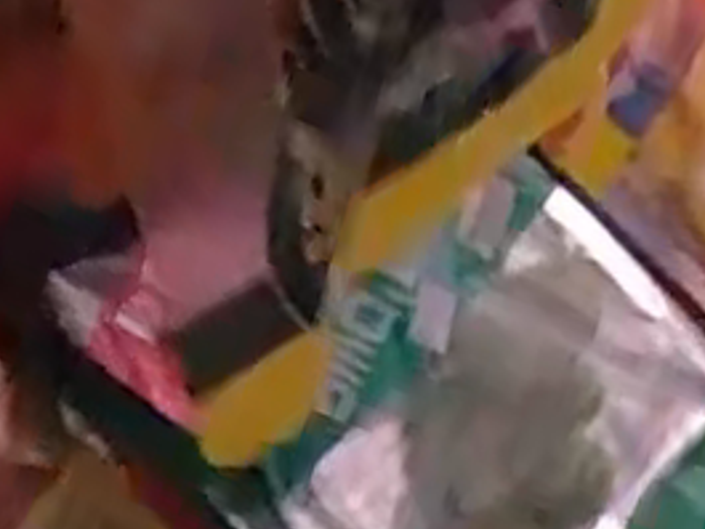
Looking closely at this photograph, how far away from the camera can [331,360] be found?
1.834ft

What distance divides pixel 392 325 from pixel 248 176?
336 millimetres

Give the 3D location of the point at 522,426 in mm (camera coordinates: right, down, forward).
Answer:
(57, 54, 606)

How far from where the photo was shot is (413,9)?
0.845 ft

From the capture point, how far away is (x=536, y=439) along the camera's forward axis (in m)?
0.61

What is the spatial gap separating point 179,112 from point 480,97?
0.239 ft

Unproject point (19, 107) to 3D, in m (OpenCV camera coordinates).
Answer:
(-0.043, -0.020, 0.239)

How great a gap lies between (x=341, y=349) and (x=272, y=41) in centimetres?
33.4

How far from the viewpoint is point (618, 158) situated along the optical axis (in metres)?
0.66

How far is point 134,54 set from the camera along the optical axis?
0.23 m

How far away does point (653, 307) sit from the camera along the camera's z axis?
63.9 centimetres

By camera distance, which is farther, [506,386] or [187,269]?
[506,386]

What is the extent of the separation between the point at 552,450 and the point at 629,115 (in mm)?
138

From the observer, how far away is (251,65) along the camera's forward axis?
23.0 centimetres

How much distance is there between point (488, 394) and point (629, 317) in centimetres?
6.2

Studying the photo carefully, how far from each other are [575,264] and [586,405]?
50mm

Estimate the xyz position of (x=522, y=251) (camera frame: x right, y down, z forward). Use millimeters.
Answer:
(58, -4, 617)

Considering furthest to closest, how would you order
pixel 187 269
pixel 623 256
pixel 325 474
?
pixel 623 256
pixel 325 474
pixel 187 269

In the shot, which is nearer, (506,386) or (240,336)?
(240,336)

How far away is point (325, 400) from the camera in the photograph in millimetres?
560

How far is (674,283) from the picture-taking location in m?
0.66

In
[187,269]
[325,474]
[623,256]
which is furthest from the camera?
[623,256]
